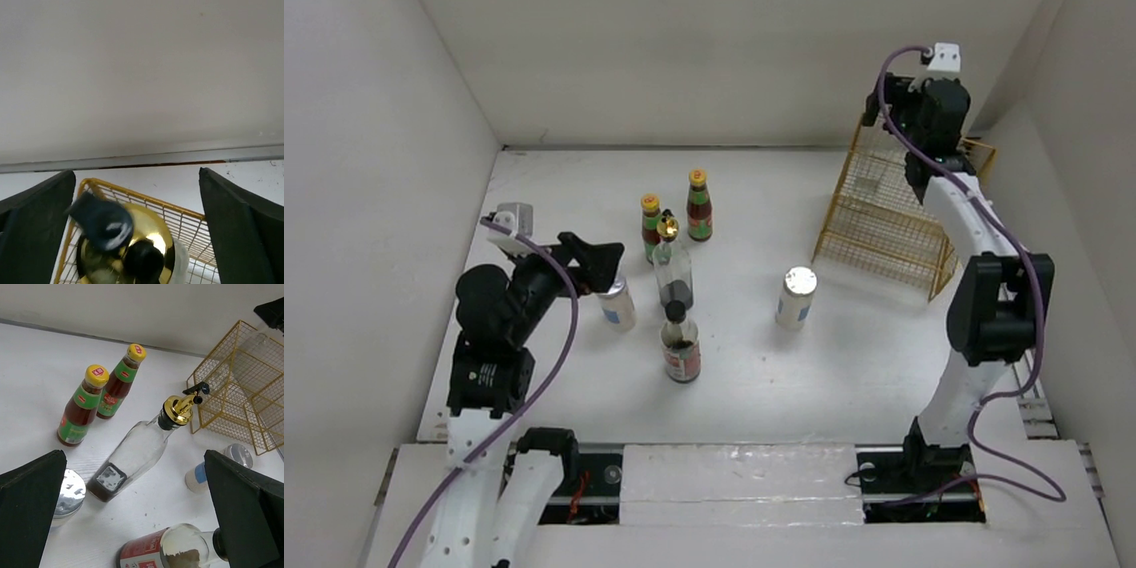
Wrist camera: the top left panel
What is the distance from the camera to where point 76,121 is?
0.376 meters

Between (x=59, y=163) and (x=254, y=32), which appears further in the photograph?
(x=59, y=163)

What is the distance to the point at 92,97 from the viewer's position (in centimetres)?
33.1

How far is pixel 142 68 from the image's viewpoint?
29.1 cm

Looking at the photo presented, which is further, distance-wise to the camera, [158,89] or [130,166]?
[130,166]

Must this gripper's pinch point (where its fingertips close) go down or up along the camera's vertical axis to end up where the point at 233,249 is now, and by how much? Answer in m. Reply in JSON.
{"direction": "down", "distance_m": 0.024}

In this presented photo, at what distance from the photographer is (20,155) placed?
463 mm

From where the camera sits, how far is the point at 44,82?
309mm

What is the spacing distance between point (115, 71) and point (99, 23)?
63 mm

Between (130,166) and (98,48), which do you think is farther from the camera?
(130,166)

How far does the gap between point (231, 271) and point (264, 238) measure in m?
0.037

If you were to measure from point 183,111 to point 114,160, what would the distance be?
174mm

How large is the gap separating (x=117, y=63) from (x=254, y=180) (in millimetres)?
303

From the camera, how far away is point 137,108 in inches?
13.84

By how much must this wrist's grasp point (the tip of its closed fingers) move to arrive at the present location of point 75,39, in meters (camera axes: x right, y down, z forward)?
(-0.069, -0.133, 0.108)

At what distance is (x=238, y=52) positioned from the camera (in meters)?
0.272

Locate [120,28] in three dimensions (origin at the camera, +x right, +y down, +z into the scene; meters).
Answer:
(-0.022, -0.120, 0.246)

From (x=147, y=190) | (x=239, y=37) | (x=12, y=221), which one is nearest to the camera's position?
(x=12, y=221)

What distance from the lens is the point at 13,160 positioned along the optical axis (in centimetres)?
47.6

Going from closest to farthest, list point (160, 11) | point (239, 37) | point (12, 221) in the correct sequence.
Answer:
point (12, 221), point (160, 11), point (239, 37)

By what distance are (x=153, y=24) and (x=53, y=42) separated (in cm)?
11.2

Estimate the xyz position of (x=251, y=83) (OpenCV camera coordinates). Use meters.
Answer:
(0.147, -0.079, 0.311)

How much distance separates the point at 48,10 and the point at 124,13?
0.075 m

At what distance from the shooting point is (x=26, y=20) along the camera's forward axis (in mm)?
239

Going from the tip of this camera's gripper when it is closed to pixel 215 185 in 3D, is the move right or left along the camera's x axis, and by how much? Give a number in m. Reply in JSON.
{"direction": "right", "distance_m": 0.040}

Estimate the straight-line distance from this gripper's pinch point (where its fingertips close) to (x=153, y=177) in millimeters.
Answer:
280

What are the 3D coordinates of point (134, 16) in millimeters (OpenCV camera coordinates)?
(-7, -127, 236)
